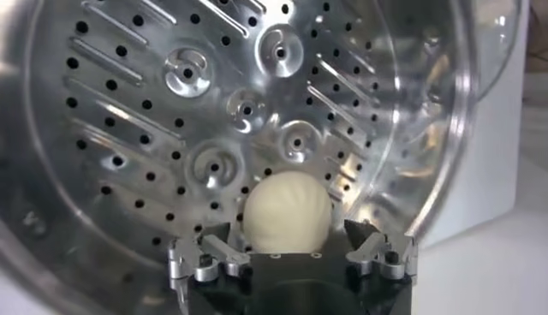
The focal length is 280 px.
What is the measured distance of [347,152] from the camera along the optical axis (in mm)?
263

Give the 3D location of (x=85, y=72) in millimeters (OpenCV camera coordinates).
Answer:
(-125, -59, 182)

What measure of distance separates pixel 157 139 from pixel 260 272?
12.4 centimetres

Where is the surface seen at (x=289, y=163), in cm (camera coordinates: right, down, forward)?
(1.2, 0.0, 24.6)

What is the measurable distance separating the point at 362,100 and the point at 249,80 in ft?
0.349

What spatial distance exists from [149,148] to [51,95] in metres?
0.066

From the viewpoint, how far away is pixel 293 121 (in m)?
0.238

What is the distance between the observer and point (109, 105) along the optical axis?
0.630 ft

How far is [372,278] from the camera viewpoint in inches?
5.81

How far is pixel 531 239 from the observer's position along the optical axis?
52.3 cm

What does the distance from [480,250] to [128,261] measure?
1.909 feet

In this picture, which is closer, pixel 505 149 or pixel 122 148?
pixel 122 148

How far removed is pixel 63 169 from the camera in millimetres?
185

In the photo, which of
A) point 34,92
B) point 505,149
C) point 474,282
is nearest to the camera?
point 34,92

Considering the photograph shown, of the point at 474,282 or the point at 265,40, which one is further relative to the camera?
the point at 474,282

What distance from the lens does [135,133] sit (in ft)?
0.661

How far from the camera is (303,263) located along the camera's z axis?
0.511ft
